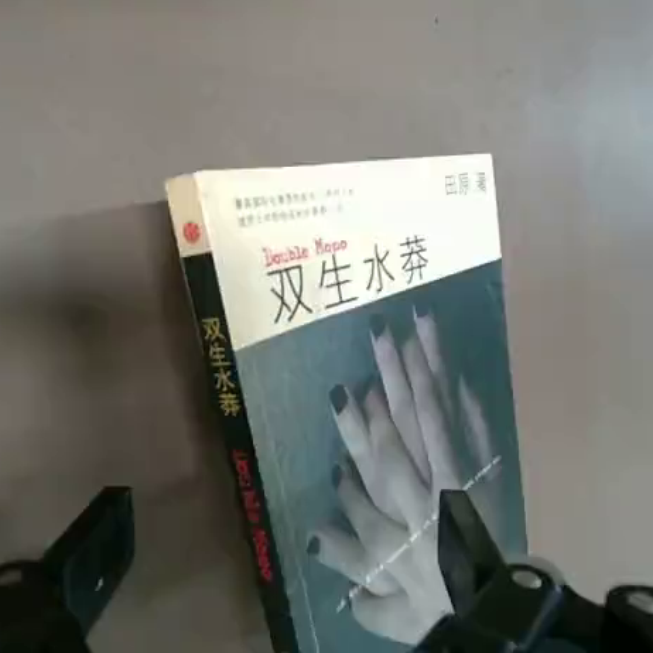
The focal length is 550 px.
### How far must the end effector move forward until its tips are level with the book?
40mm.

### Based on this wrist cam shot, is the book left of where the TCP is now?
No.

